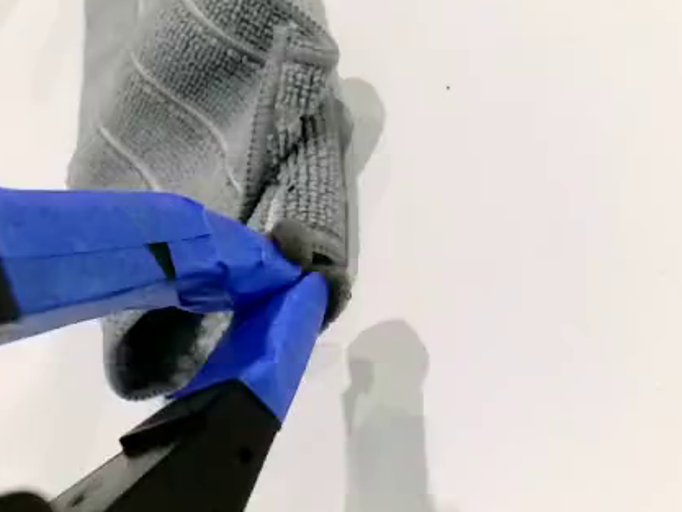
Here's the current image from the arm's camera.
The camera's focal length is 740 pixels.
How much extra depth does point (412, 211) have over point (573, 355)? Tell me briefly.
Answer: By about 1.3 inches.
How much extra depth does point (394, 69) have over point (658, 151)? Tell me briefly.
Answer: By about 2.0 inches.
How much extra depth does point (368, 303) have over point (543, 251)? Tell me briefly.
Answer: By about 1.2 inches.
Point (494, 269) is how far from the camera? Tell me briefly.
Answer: That's 5.4 inches.
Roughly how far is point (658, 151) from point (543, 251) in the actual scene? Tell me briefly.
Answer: About 1.0 inches apart.
